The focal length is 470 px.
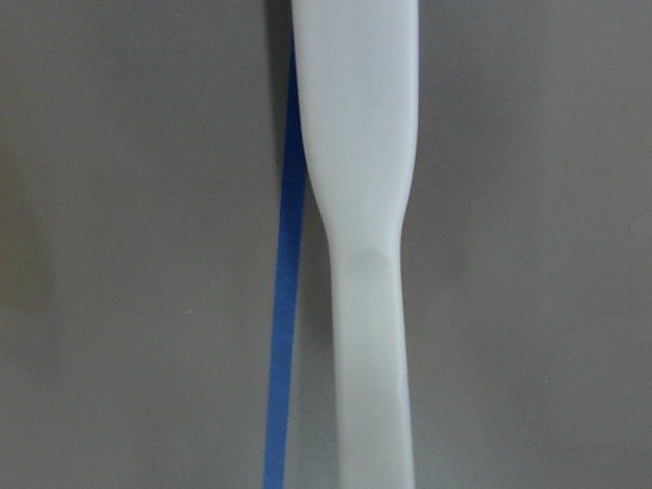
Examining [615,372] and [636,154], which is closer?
[636,154]

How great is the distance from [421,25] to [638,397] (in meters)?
0.205

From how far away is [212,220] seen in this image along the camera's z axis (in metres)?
0.207

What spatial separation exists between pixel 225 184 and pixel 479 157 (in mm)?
111

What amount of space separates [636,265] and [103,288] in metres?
0.244

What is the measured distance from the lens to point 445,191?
0.208 meters

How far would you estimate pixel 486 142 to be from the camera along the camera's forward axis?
0.204 meters

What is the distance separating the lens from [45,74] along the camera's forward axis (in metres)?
0.193

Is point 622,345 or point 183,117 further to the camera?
point 622,345

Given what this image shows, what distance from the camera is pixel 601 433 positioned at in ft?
0.768

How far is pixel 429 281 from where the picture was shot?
21.6 cm

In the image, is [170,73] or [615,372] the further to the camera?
[615,372]

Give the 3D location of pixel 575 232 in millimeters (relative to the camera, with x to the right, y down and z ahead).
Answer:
(112, -5, 214)

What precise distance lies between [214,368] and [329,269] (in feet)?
0.235

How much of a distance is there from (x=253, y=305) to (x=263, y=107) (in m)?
0.087

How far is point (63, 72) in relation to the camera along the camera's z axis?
0.634ft

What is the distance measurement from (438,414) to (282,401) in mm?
76

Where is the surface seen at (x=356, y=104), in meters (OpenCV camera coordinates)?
(0.010, -0.050, 0.171)

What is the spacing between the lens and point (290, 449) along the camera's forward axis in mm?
230

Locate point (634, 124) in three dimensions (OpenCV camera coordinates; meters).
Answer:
(0.134, -0.052, 0.205)

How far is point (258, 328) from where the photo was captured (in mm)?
217
